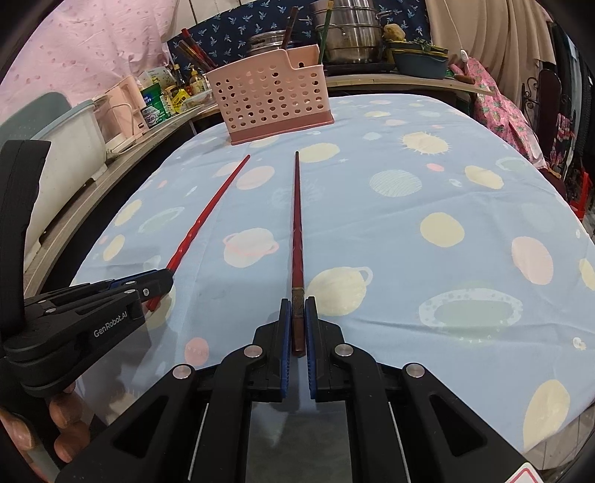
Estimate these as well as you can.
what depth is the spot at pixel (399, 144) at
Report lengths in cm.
The spot at pixel (399, 144) sits about 24.2 cm away.
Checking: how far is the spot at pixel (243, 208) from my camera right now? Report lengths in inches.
Looks like 8.5 in.
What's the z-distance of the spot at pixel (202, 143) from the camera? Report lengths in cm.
Maybe 44.5 cm.
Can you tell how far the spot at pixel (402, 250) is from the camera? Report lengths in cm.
14.2 cm.
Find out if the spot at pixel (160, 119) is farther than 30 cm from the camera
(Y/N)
Y
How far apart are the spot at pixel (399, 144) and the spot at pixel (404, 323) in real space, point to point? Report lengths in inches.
Close to 8.8 in.
